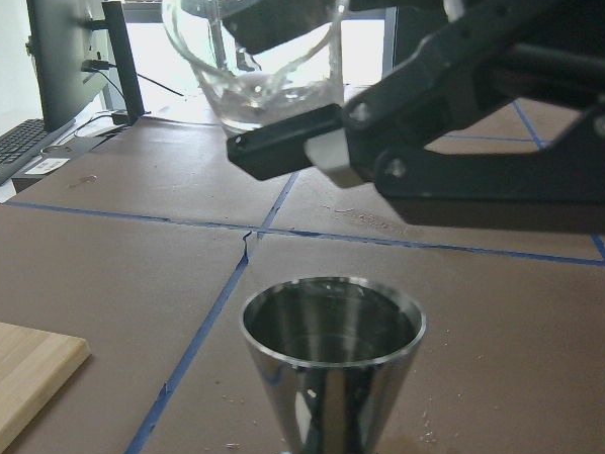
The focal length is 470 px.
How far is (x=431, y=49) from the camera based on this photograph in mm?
134

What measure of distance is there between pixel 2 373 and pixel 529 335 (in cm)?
44.9

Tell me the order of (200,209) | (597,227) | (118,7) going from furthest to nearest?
(118,7), (200,209), (597,227)

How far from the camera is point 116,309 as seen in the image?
1.533 feet

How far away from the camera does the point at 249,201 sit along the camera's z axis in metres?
0.671

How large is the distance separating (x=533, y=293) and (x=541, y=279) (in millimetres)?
30

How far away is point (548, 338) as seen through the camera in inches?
16.66

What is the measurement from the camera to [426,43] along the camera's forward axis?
13.5 cm

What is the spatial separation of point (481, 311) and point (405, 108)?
1.201ft

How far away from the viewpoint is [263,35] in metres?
0.158

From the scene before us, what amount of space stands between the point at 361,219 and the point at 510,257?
7.23 inches

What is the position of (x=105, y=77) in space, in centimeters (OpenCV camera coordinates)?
(-47.5, -36.2, 112.8)

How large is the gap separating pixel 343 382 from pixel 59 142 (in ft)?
4.027

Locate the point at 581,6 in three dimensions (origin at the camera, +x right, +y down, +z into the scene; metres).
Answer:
(0.073, -0.058, 0.123)

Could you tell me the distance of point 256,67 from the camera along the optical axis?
158mm

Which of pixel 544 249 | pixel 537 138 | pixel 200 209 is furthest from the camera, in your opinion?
pixel 537 138

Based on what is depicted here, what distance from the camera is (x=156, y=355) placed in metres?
0.413

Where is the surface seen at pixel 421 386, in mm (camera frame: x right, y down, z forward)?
(95, 128, 378)

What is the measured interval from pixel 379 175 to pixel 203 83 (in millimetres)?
70

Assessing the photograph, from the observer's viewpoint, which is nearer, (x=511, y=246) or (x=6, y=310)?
(x=6, y=310)

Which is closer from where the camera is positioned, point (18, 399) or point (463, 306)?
point (18, 399)

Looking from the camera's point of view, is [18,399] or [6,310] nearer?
[18,399]

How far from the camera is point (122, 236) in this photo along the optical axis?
595mm
